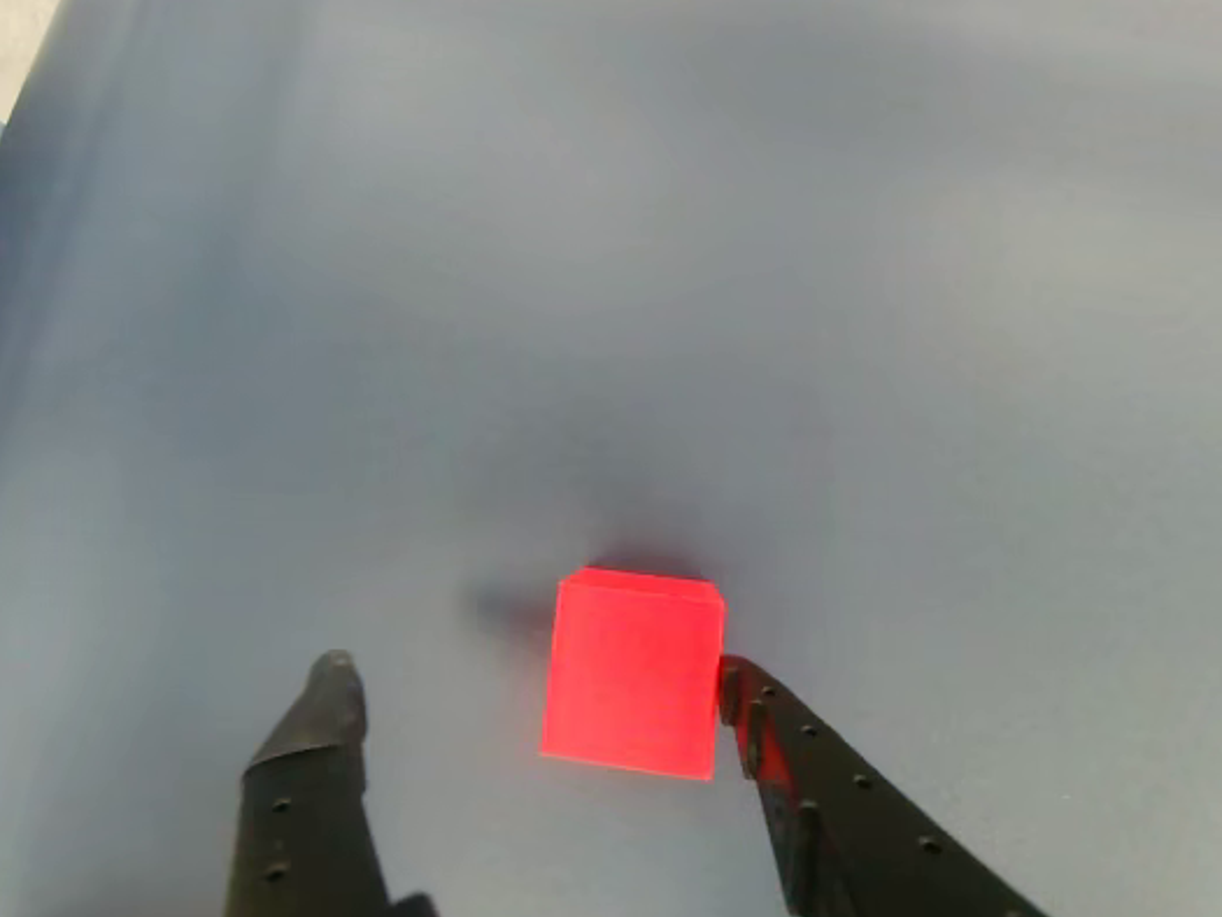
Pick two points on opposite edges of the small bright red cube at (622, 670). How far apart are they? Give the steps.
Physical size ≈ 3.3 cm
Edges: (552, 662), (714, 681)
Size in the image = √((714 − 552)² + (681 − 662)²) = 163 px
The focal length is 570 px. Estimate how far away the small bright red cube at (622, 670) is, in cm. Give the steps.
Distance = focal length × physical size / size in the image = 570 × 3.3 / 163 = 11.5 cm
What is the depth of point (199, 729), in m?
0.15
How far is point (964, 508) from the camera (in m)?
0.15
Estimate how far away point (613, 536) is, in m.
0.15
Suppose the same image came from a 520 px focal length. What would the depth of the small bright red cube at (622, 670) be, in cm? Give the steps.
Distance = focal length × physical size / size in the image = 520 × 3.3 / 163 = 10.5 cm
